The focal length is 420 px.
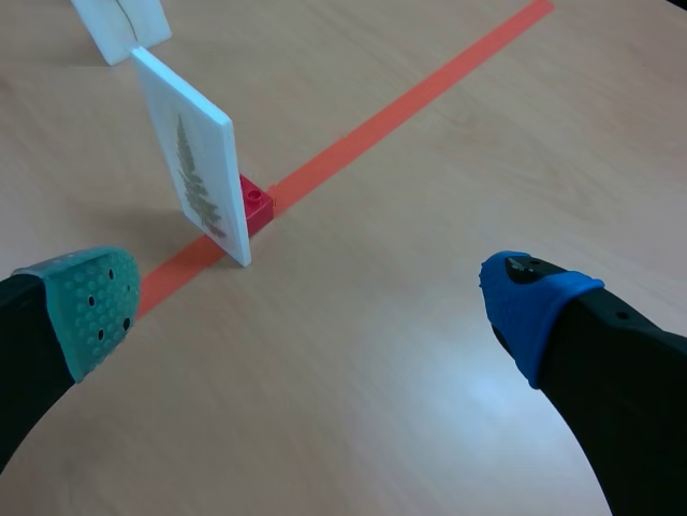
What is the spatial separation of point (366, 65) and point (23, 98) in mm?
266

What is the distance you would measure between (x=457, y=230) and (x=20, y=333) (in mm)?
247

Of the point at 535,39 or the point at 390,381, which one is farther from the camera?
the point at 535,39

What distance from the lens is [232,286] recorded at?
0.254 metres

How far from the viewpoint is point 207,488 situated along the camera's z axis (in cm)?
20.4

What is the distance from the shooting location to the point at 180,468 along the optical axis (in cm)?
20.7

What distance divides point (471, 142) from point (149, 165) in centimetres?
23.7

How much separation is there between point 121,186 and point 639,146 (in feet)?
1.291

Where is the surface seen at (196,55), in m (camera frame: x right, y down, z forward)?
(-0.127, -0.166, 0.344)

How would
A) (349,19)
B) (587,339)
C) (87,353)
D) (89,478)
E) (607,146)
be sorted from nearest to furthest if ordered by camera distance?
1. (587,339)
2. (87,353)
3. (89,478)
4. (607,146)
5. (349,19)

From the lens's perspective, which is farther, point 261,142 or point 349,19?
point 349,19

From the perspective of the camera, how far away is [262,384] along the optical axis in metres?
0.229

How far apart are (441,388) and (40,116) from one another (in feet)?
1.102

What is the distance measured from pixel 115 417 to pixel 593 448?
222 mm

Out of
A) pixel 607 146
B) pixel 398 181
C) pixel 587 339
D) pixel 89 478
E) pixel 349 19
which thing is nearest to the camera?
pixel 587 339

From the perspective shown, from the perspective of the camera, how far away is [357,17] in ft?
1.259

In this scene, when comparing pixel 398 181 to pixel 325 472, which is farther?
pixel 398 181

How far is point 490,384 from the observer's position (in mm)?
239

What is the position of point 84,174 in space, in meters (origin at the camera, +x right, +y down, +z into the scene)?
(-0.181, -0.055, 0.282)

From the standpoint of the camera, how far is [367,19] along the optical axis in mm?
383

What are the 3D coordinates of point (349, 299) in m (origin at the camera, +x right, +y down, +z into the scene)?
(-0.001, 0.026, 0.256)

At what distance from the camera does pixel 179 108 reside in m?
0.173

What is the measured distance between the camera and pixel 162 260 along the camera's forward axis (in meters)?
0.258
